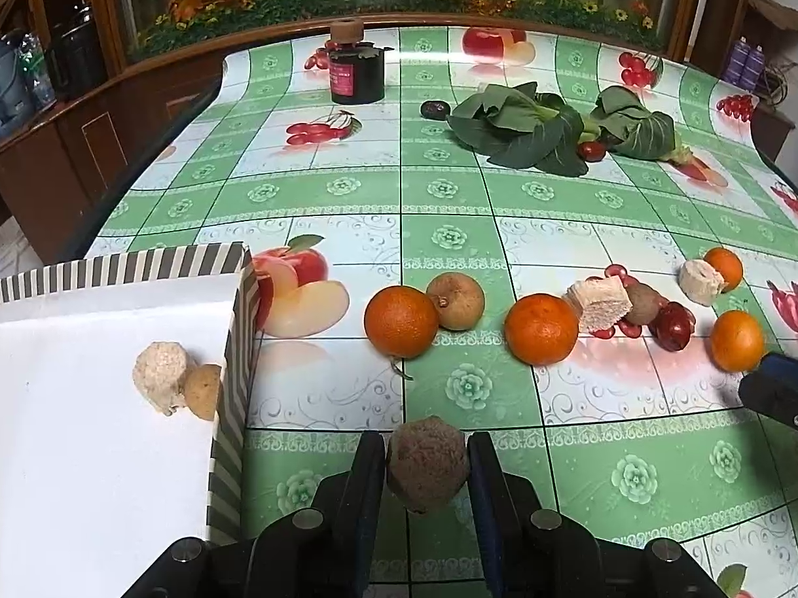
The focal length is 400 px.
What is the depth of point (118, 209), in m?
0.244
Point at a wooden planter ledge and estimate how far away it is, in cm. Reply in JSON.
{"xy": [298, 30], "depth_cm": 78.4}
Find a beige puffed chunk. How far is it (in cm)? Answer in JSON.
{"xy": [158, 373], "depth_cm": 14.4}
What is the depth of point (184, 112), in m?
0.355
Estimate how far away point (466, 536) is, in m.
0.137
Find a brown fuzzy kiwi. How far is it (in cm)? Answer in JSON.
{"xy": [427, 473], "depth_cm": 10.6}
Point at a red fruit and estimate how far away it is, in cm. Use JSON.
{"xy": [674, 326], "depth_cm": 17.9}
